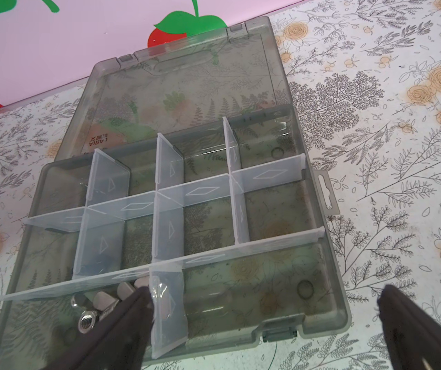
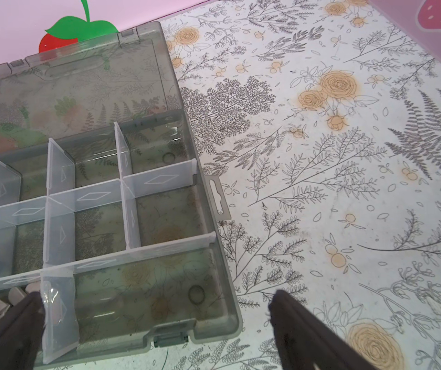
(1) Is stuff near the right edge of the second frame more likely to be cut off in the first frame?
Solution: yes
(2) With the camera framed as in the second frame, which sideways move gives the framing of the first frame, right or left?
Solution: left
